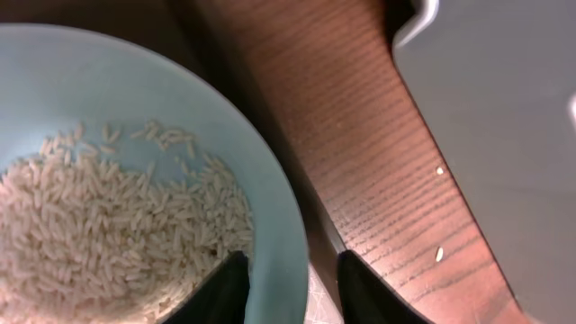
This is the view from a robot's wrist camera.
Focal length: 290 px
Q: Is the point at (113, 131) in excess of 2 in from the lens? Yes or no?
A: yes
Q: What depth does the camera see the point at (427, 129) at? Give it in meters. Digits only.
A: 0.13
